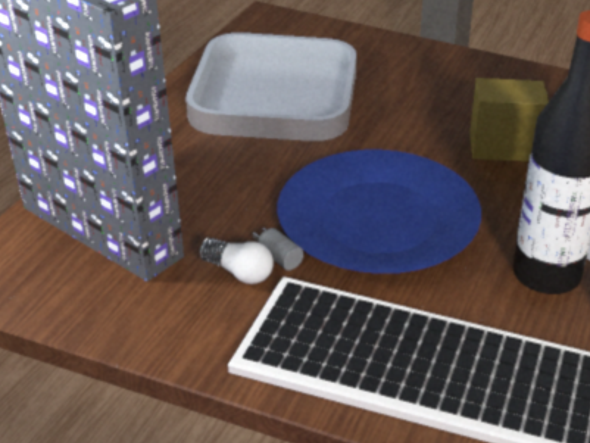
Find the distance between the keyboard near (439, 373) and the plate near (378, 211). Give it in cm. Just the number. 26.7
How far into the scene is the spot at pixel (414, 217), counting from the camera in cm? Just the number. 107.9
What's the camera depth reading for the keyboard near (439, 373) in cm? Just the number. 87.3
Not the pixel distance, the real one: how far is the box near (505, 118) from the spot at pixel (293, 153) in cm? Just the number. 26.6
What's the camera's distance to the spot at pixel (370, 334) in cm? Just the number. 91.5
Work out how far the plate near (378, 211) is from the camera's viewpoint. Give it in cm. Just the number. 108.9
